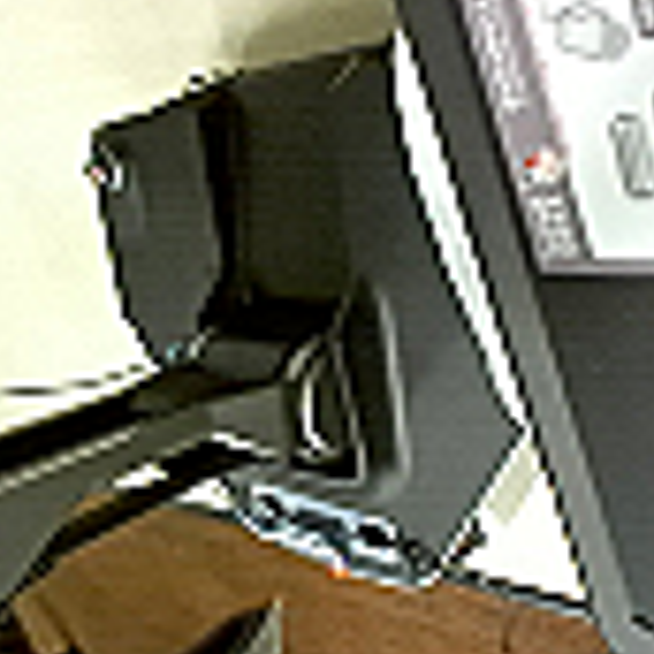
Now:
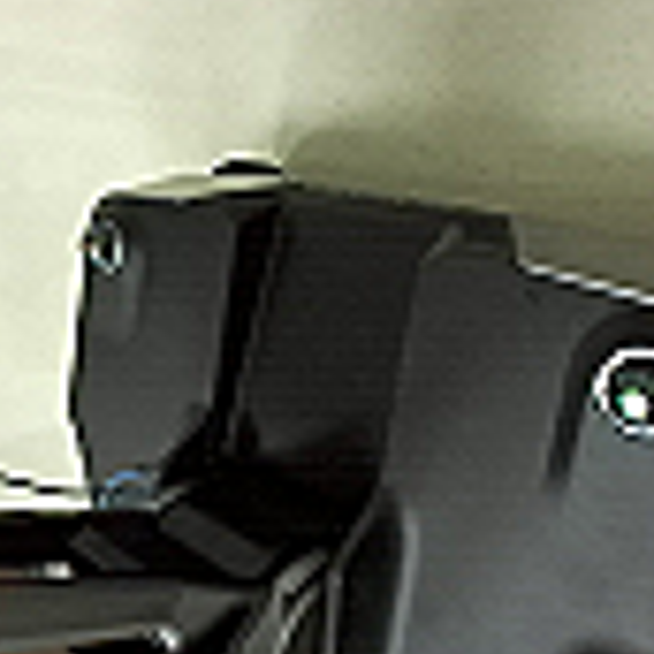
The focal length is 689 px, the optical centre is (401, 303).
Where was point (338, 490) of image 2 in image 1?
[328, 294]
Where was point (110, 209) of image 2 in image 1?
[102, 138]
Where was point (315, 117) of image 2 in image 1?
[250, 25]
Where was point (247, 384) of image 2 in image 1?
[243, 244]
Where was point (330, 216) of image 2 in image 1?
[266, 87]
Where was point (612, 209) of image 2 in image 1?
hidden
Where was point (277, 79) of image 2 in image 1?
[210, 2]
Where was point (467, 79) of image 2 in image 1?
out of view
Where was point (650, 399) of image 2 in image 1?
hidden
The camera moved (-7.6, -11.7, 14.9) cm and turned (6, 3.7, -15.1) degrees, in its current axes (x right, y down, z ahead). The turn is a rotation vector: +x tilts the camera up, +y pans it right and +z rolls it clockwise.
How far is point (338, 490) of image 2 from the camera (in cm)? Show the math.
In image 1: (328, 294)
Lens distortion: small
With the camera's turn undone = (328, 294) rotated by (-6, -3.7, 15.1) degrees = (278, 341)
Shift in y = 341 - 490 = -149 px
Pixels from centre = 341 - 303 = 38 px
Depth = (focal length × move down - pixels from centre × move ahead) / shift = (689 × (-11.7) - 38 × 14.9) / (-149) = (-8061.3 - 566.2) / (-149) = -8627.5 / (-149) = 57.9 cm
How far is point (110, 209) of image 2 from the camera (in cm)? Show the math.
In image 1: (102, 138)
Lens distortion: small
With the camera's turn undone = (102, 138) rotated by (-6, -3.7, 15.1) degrees = (101, 131)
Shift in y = 131 - 209 = -78 px
Pixels from centre = 131 - 303 = -172 px
Depth = (focal length × move down - pixels from centre × move ahead) / shift = (689 × (-11.7) - (-172) × 14.9) / (-78) = (-8061.3 - (-2562.8)) / (-78) = -5498.5 / (-78) = 70.5 cm
